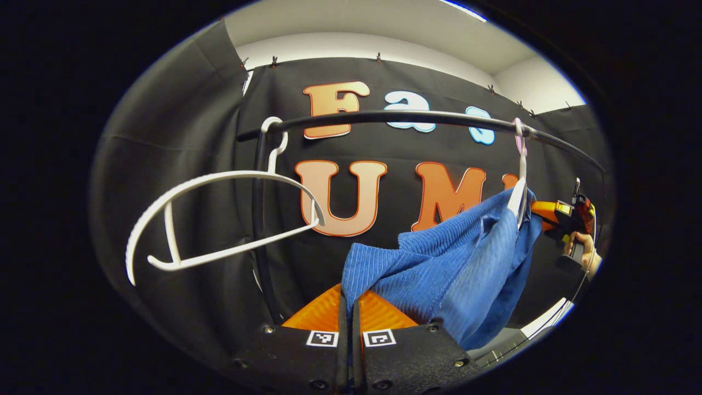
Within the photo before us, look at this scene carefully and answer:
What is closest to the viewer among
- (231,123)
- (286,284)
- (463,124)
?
(463,124)

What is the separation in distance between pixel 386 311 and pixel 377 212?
535 mm

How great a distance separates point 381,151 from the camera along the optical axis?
58.9cm

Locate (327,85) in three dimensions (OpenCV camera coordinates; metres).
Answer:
(-0.094, -0.521, 0.565)

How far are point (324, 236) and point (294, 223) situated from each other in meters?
0.130

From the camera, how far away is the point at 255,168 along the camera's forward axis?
7.68 inches

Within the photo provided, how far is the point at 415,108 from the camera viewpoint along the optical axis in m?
0.578

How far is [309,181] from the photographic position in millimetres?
600

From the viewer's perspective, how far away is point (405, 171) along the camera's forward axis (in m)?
0.598

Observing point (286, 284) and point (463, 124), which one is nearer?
point (463, 124)

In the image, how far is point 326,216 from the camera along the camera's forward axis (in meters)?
0.623

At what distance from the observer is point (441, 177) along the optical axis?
0.594 m

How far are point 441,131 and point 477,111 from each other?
0.298 m

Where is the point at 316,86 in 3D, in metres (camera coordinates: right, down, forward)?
(-0.139, -0.522, 0.564)

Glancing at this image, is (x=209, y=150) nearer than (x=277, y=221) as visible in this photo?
Yes

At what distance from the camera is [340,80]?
56.8 cm

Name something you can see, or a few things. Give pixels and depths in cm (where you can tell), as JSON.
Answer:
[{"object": "blue garment", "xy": [449, 263]}, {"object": "rail", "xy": [417, 117], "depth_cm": 15.4}]

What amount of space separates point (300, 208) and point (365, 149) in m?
0.339
